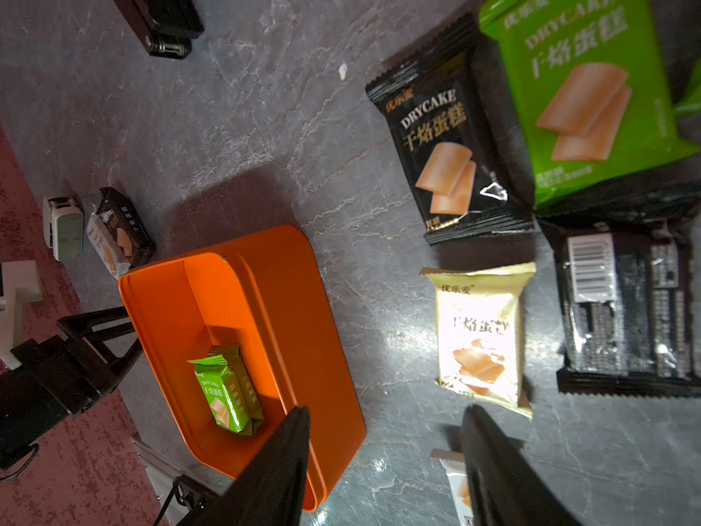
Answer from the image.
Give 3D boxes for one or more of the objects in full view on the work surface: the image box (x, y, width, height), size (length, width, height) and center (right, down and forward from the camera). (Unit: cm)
1. black snack package: [366, 14, 168, 231], [8.8, 5.1, 1.7], [4.8, -5.0, 13.6] cm

